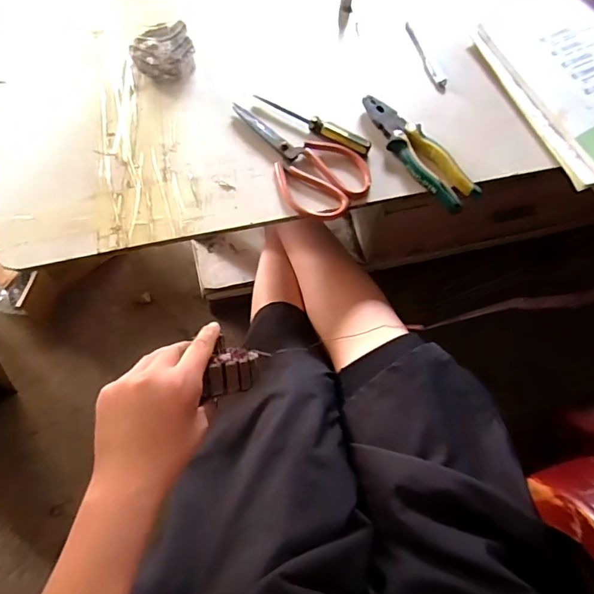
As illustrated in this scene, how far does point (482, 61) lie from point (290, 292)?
42.3cm

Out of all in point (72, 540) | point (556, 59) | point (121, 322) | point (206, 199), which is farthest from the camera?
point (121, 322)

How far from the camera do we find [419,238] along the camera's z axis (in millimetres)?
921

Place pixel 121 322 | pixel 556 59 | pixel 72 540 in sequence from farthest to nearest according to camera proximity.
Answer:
pixel 121 322
pixel 556 59
pixel 72 540

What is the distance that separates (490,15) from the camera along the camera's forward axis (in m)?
0.692

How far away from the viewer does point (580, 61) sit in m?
0.659

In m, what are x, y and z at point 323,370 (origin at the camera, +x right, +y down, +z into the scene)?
(0.031, 0.087, 0.560)

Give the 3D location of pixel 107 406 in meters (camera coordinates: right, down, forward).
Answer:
(-0.144, 0.083, 0.363)

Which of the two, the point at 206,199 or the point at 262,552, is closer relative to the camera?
the point at 262,552

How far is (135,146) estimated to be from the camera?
23.49 inches

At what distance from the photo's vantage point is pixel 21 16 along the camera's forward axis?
0.675 meters

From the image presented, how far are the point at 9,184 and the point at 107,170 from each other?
112 mm

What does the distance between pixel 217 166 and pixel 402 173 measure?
0.228 m

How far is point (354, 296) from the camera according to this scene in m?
0.635

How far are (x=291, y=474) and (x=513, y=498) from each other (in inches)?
8.36

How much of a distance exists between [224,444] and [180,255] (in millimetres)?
569

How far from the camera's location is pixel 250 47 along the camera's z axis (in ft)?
2.321

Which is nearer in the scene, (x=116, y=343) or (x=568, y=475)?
(x=568, y=475)

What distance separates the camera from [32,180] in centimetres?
56.9

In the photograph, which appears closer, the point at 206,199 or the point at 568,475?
the point at 568,475

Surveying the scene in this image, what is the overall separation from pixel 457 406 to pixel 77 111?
0.587m

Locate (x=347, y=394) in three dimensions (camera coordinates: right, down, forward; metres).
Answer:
(0.057, 0.109, 0.536)

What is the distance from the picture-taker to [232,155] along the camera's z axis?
59.7 cm
